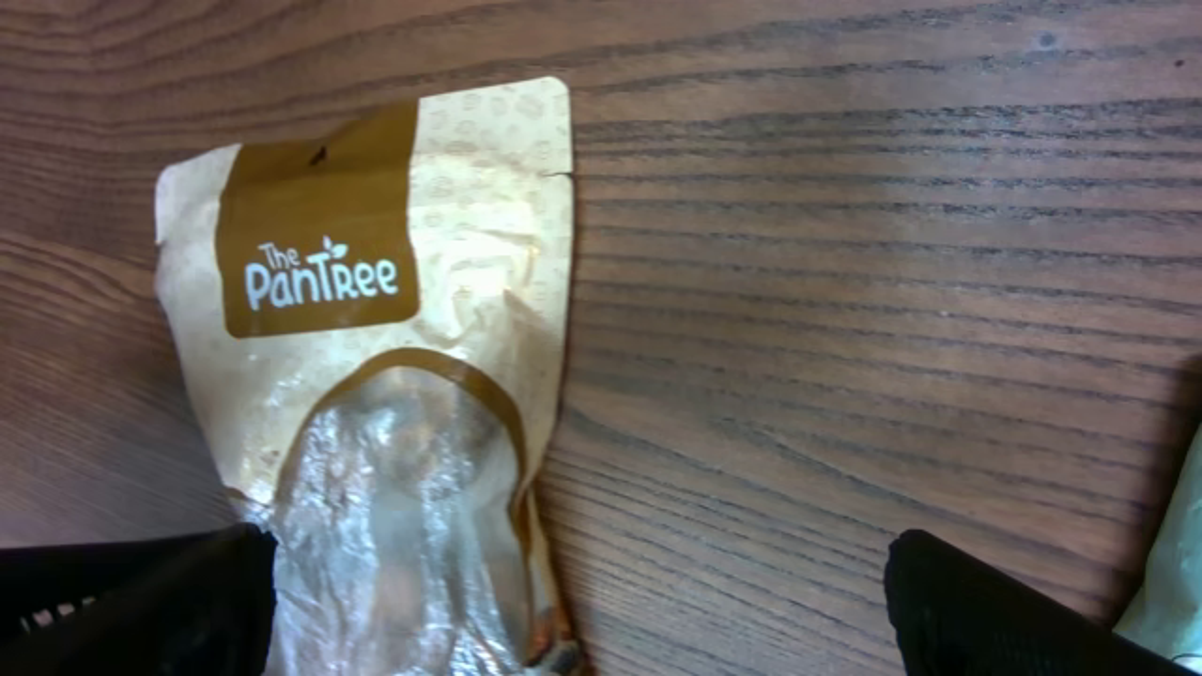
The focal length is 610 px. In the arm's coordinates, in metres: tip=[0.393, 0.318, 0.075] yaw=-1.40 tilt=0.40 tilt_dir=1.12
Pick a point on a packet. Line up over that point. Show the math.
Packet: at (365, 246)
Where the gripper would land: (691, 407)
Gap right in the image ≈ -0.088 m
Gap up in the image ≈ 0.044 m
Image right, in the arm's axes = (cos(yaw), sin(yaw)) = (cos(-1.40), sin(-1.40)) = (0.170, -0.985)
Image up, in the arm's axes = (-sin(yaw), cos(yaw)) = (0.985, 0.170)
Move = gap right · image right + gap up · image up = -0.088 · (0.170, -0.985) + 0.044 · (0.985, 0.170) = (0.028, 0.094) m
Goal = tip + move = (0.393, 0.318) + (0.028, 0.094) = (0.421, 0.412) m
Distance to move = √(0.028² + 0.094²) = 0.098 m
Lined up already (within 0.02 m)? 0.098 ≥ 0.02, so no
